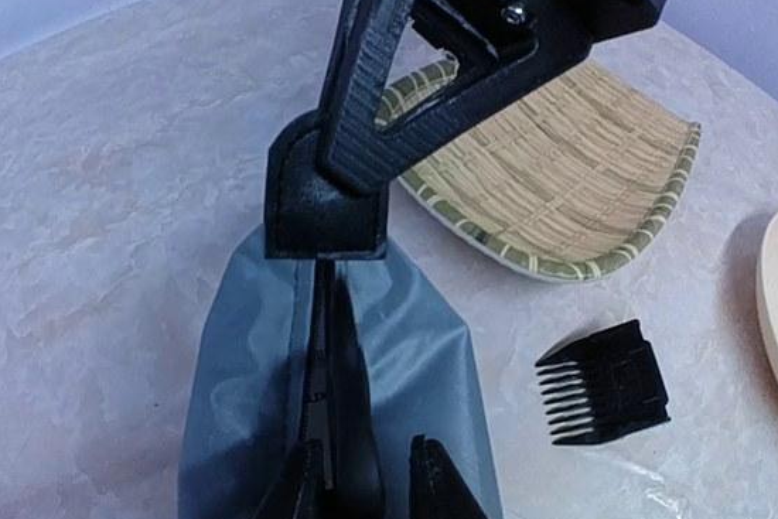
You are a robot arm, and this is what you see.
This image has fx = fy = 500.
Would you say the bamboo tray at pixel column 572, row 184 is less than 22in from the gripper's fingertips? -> yes
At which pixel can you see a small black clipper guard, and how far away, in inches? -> column 603, row 382, 7.7in
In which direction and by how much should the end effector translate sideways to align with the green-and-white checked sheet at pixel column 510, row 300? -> green-and-white checked sheet not found
